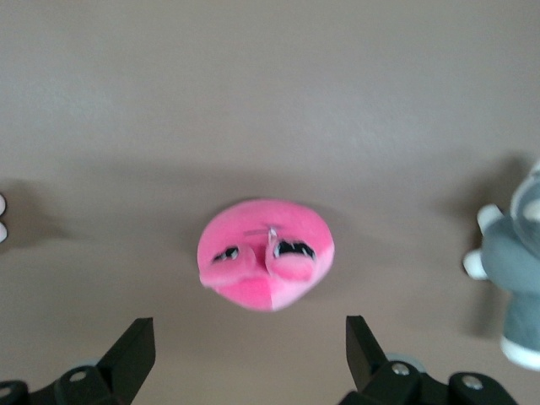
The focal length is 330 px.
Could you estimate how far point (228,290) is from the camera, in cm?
40.3
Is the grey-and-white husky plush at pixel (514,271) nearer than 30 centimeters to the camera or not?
nope
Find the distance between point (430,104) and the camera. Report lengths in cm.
46.7
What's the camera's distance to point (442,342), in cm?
52.3
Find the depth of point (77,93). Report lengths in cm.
51.4
